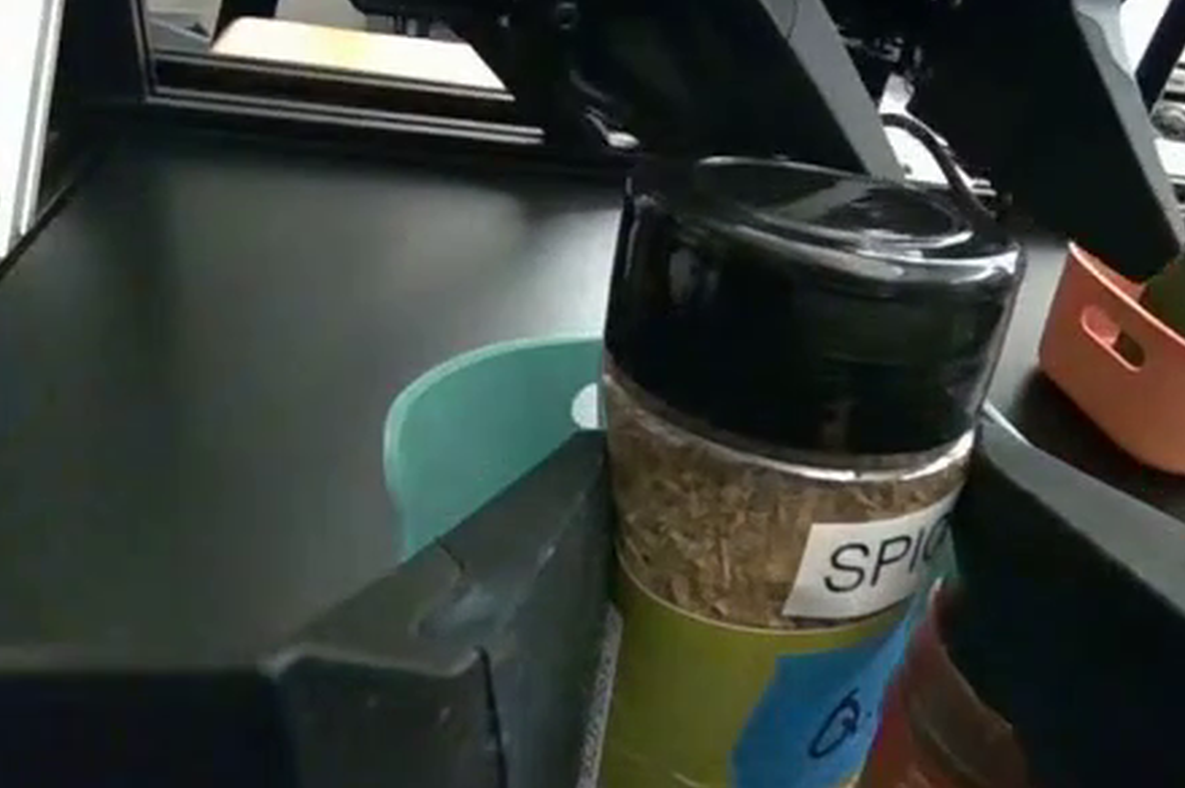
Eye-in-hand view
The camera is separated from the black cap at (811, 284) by 3.2 inches.
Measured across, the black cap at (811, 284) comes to 1.6 inches.
